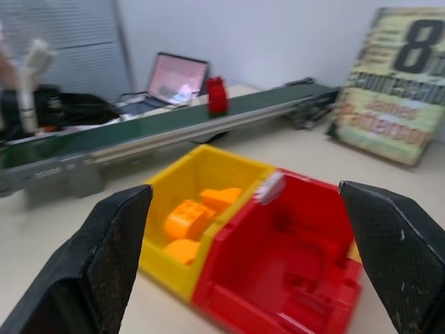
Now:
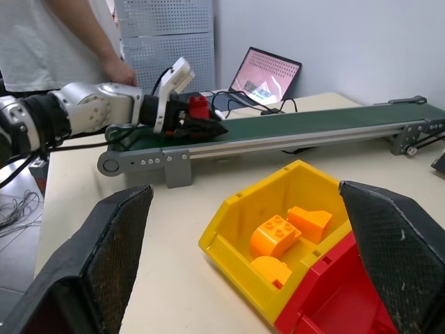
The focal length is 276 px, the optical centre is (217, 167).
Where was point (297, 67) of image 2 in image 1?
[206, 65]
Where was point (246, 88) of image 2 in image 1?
[161, 92]
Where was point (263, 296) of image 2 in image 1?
[177, 277]
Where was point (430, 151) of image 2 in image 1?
[324, 122]
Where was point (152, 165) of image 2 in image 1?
[52, 178]
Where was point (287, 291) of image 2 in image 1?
[197, 265]
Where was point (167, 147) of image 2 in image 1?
[65, 155]
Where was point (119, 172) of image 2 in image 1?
[13, 190]
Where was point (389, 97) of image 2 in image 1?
[286, 81]
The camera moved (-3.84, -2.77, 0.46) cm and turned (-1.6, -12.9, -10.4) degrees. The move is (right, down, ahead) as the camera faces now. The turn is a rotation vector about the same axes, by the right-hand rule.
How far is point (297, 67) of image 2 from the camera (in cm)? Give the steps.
Same point in image 1: (206, 65)
Lens distortion: small
With the camera's turn undone = (206, 65) rotated by (1.6, 12.9, 10.4) degrees = (289, 59)
Shift in x = 289 - 297 = -8 px, too small to triangulate
Estimated depth ~ 101.4 cm
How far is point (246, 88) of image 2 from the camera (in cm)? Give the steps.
Same point in image 1: (161, 92)
Lens distortion: small
With the camera's turn undone = (161, 92) rotated by (1.6, 12.9, 10.4) degrees = (238, 82)
Shift in x = 238 - 246 = -8 px, too small to triangulate
Estimated depth ~ 131.0 cm
